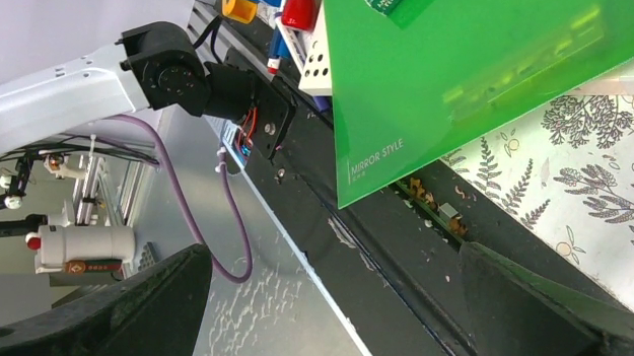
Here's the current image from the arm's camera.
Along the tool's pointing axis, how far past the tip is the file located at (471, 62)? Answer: approx. 6.7 inches
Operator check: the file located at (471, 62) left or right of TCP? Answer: right
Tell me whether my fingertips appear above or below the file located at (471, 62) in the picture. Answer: below
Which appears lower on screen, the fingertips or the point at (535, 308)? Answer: the point at (535, 308)
